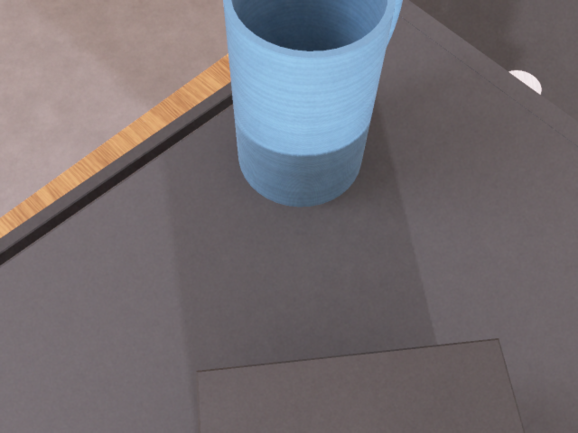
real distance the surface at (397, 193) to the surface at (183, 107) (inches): 18
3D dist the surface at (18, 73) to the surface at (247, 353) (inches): 63
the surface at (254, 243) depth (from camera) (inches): 12
